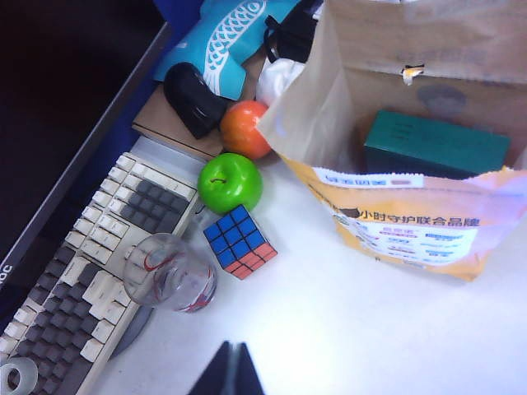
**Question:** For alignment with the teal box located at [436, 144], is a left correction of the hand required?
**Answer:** No

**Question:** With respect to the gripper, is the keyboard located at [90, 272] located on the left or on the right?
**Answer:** Left

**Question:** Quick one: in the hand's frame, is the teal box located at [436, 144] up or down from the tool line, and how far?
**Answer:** Down: 3.1cm

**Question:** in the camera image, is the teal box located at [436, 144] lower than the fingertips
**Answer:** No

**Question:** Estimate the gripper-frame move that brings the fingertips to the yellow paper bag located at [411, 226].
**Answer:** Right: 10.0cm / down: 5.6cm / forward: 14.2cm

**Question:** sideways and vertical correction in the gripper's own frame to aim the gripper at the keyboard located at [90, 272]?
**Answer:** Left: 22.2cm / down: 23.3cm

